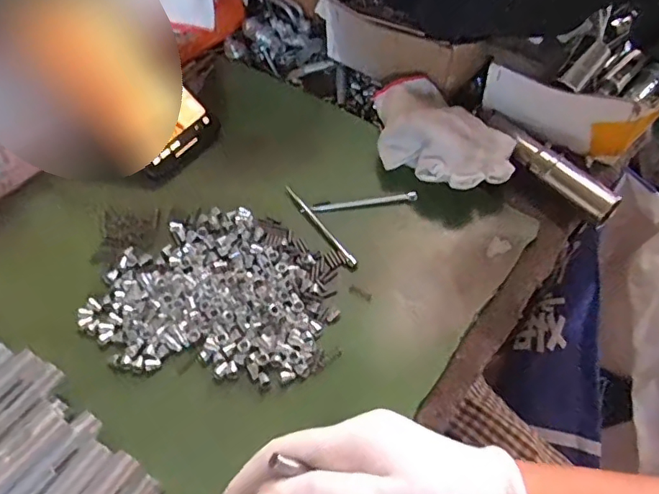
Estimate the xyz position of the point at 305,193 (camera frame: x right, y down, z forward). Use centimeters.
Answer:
(-1.8, -4.2, 42.8)

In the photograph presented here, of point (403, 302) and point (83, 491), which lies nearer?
point (83, 491)

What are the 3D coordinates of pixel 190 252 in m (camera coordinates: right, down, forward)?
(-0.100, 0.004, 0.403)

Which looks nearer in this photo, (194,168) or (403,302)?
(403,302)

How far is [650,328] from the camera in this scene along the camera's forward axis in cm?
53.1

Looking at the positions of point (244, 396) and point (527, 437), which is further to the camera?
point (527, 437)

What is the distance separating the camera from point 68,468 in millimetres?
312

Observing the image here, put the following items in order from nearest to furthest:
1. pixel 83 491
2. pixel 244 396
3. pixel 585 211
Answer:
pixel 83 491 → pixel 244 396 → pixel 585 211

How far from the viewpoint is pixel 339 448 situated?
0.26m

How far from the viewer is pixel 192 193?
43.5cm

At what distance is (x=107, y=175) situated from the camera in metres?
0.44

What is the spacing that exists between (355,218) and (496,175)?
110 mm

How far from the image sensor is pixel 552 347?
59.0cm

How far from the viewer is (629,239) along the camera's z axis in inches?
25.39

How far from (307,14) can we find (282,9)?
0.093ft

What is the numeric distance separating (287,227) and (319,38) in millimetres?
211

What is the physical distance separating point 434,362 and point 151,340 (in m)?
0.19

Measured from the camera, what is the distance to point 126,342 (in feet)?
1.21

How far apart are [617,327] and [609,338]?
0.096 ft

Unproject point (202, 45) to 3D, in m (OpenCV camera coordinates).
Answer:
(-0.116, -0.186, 0.511)

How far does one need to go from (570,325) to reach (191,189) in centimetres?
41.9

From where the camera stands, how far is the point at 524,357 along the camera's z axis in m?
0.61

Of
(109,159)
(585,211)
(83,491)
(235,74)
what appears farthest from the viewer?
(235,74)
